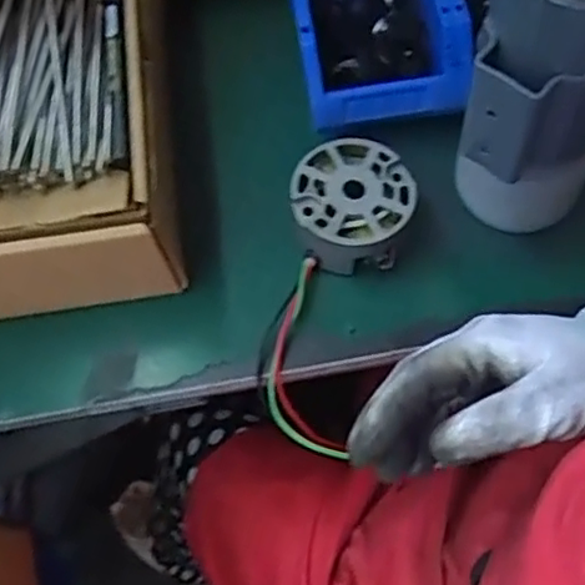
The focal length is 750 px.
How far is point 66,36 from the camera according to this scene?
497 mm

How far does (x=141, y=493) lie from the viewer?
3.589ft

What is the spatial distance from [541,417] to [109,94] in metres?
0.321

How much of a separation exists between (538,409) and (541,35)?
17.6 cm

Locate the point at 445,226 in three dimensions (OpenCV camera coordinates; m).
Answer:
(0.106, -0.045, 0.503)

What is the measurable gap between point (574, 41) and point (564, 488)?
0.202m

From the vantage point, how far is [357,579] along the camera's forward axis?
1.663 ft

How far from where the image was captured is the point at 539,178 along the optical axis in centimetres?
43.3

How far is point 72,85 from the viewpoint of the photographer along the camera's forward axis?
48.4 cm

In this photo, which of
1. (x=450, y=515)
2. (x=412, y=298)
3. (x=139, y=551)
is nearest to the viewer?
(x=450, y=515)

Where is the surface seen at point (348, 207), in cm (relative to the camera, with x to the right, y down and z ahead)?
(3.6, -5.4, 46.7)

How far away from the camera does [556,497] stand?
0.275 meters

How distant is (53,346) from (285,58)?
27.0 cm

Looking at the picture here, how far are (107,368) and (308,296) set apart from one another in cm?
13.2

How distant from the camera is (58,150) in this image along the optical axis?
0.470 m

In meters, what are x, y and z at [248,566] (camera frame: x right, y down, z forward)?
(-0.031, 0.204, 0.581)

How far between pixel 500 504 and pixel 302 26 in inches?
12.76

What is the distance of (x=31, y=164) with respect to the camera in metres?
0.466

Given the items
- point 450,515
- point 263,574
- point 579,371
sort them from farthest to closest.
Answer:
point 263,574
point 450,515
point 579,371

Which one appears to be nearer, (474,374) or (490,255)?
(474,374)

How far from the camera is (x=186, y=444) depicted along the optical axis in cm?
68.4

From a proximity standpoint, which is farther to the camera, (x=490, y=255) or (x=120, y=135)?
(x=490, y=255)

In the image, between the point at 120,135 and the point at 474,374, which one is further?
the point at 120,135
